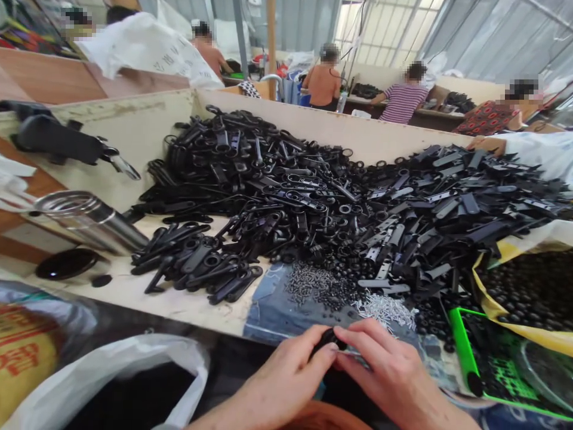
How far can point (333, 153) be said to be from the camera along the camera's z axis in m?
0.53

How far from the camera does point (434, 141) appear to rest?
439 mm

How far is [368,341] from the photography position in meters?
0.21

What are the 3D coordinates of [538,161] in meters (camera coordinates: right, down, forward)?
(0.594, -0.168, 0.375)

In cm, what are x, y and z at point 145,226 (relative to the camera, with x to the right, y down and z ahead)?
(-33.4, 3.6, 49.7)

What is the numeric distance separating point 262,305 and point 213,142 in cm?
47.2

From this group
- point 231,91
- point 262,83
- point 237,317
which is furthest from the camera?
point 262,83

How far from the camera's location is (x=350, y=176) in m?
0.55

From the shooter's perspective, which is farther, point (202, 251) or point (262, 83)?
point (262, 83)

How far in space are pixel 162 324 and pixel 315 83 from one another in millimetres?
2496

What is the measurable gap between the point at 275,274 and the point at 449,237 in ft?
1.30

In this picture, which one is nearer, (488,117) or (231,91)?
(231,91)

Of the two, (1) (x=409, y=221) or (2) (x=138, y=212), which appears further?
(2) (x=138, y=212)

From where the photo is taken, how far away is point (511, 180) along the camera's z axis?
35.9 cm

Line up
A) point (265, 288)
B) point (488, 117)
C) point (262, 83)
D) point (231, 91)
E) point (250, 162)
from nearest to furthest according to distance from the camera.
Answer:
point (265, 288)
point (250, 162)
point (231, 91)
point (262, 83)
point (488, 117)

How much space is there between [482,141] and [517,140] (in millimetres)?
74

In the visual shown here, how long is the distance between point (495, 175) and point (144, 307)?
2.524 ft

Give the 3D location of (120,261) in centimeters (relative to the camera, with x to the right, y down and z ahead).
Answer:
(-33.1, 12.4, 42.4)

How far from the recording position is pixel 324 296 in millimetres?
371

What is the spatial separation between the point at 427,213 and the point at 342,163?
0.946 feet

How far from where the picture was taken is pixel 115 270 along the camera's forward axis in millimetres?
411

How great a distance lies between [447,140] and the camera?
0.43 meters

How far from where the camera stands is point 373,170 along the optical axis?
0.55m
